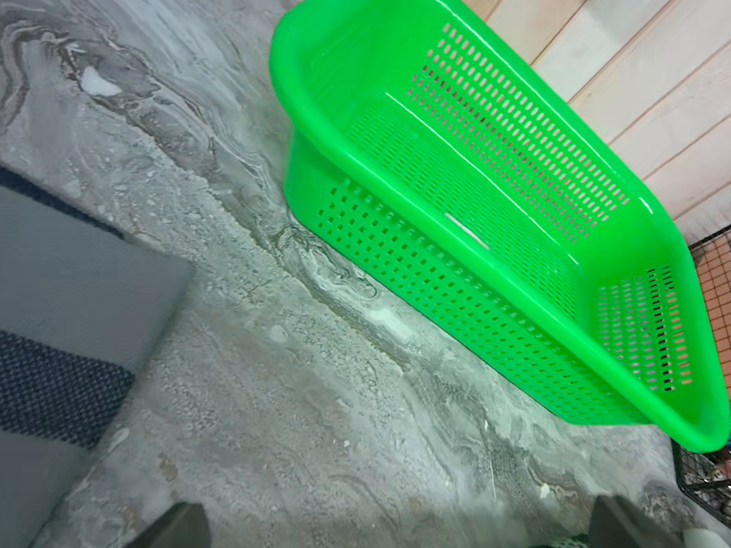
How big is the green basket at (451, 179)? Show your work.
Real size ≈ 34.7 cm
Edge pixels: (284, 17), (724, 444)
Apparent size = √((724 - 284)² + (444 - 17)²) = 613 px
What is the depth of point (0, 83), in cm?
21.4
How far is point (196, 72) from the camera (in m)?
0.290
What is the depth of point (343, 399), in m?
0.238
